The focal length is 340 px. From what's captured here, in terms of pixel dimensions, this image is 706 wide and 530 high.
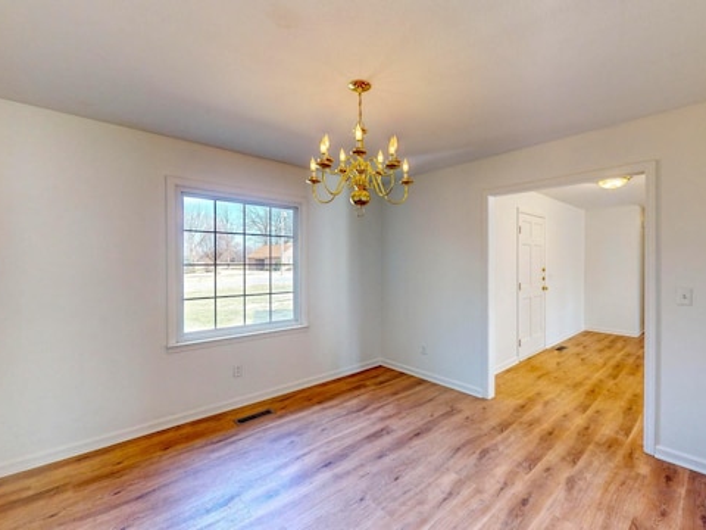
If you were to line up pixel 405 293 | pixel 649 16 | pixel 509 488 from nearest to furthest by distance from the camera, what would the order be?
pixel 649 16 < pixel 509 488 < pixel 405 293

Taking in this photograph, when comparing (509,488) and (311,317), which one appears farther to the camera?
(311,317)

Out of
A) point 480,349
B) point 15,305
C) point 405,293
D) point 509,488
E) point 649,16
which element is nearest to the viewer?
point 649,16

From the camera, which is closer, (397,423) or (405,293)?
(397,423)

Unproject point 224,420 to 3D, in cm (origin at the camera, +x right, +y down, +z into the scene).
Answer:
(-110, 135, 308)

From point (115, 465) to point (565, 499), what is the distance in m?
2.89

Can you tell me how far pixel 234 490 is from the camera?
2.14 metres

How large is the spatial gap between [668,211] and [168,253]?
12.5 ft

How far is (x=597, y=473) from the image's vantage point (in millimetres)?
2093

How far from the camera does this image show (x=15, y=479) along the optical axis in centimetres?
237

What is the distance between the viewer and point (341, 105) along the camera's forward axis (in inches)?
89.9

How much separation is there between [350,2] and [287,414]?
9.93 ft

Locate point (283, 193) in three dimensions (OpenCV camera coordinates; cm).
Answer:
(-70, -74, 362)

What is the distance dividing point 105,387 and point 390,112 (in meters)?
2.92

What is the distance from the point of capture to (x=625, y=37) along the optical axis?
1.48 meters

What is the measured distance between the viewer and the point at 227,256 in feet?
11.1

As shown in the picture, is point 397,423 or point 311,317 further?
point 311,317

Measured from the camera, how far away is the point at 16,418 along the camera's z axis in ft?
8.06

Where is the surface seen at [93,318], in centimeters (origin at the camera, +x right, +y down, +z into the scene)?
(-189, 40, 270)

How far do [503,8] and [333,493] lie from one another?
2624mm

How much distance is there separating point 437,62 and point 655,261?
2.03m

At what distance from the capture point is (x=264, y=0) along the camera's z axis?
4.60 ft

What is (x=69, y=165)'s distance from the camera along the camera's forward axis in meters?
2.62
